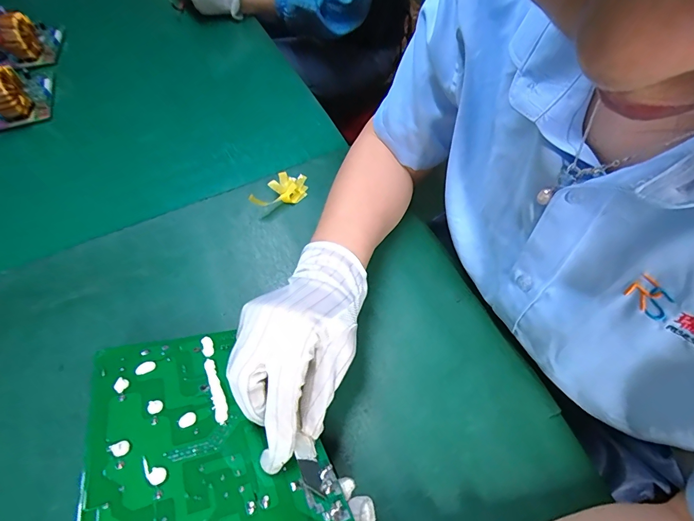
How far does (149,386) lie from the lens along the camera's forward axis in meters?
0.264

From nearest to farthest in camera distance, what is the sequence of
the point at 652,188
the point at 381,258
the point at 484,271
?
the point at 652,188, the point at 484,271, the point at 381,258

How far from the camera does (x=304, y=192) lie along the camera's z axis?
453 millimetres

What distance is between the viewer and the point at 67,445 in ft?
1.029

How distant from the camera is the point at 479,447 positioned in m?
0.301

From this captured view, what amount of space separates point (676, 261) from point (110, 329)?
1.460 ft

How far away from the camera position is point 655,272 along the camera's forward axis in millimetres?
203

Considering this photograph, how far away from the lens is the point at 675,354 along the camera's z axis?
0.688 feet

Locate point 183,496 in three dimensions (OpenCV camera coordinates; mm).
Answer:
(-93, 134, 211)

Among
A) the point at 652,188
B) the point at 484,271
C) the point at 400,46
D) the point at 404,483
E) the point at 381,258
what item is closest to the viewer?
the point at 652,188

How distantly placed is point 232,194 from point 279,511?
0.350 metres

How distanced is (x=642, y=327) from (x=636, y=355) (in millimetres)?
28

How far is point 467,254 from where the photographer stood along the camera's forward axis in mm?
353

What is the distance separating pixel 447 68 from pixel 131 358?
0.333m

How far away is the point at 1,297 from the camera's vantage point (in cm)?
39.0

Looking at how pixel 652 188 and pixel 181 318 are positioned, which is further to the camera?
pixel 181 318

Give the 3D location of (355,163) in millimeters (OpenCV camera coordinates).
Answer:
(9, -103, 394)

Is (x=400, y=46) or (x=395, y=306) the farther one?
(x=400, y=46)

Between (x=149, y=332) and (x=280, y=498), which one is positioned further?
(x=149, y=332)

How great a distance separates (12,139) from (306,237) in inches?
19.72

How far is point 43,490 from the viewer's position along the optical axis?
296 mm

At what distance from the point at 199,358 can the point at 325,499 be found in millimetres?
143

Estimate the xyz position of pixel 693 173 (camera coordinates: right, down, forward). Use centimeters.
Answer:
(13.8, -3.5, 14.7)
